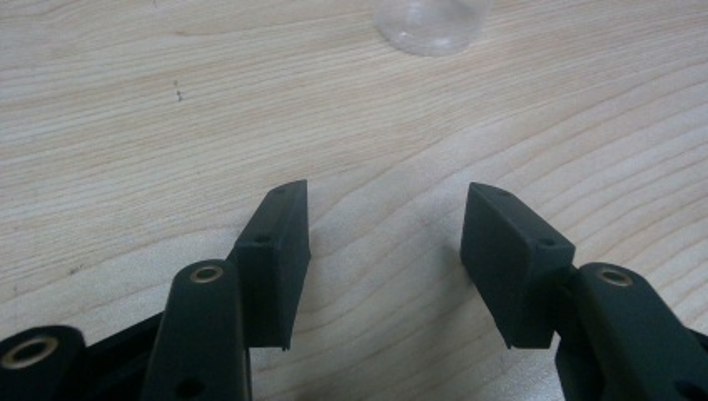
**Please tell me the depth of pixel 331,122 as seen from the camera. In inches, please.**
5.3 in

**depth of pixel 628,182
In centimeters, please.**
12.3 cm

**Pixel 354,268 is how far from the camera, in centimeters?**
10.7 cm

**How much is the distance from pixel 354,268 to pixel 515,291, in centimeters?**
4.7 cm

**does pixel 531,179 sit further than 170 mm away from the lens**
no

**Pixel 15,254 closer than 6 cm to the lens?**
no

